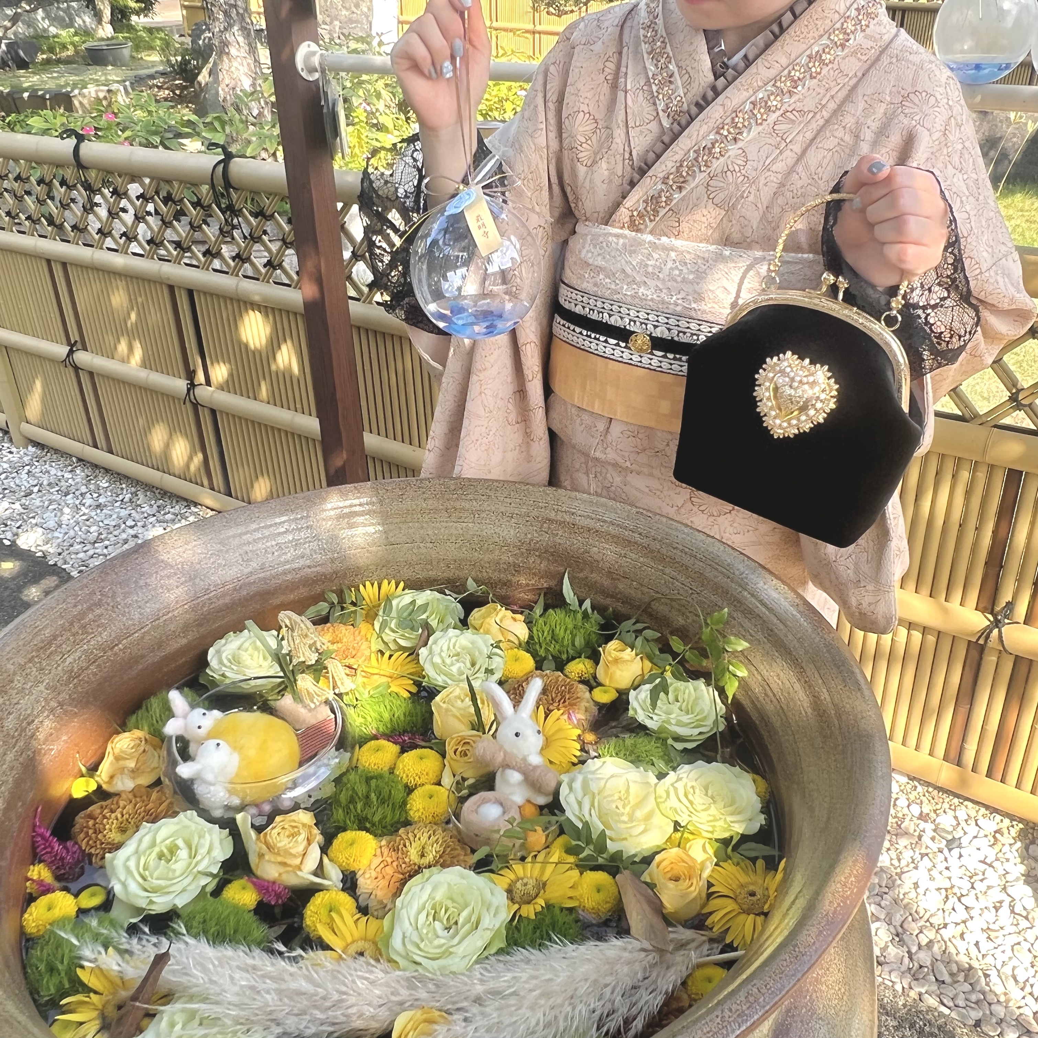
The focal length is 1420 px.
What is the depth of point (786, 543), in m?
1.183
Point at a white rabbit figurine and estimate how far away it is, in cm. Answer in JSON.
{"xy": [518, 740], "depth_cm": 95.2}
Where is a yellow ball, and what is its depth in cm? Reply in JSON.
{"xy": [258, 751], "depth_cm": 96.0}
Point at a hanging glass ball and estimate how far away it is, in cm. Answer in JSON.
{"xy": [473, 273], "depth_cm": 100.6}
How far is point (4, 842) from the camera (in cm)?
89.3
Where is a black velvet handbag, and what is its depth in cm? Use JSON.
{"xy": [801, 409], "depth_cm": 97.9}
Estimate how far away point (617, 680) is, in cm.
103.8
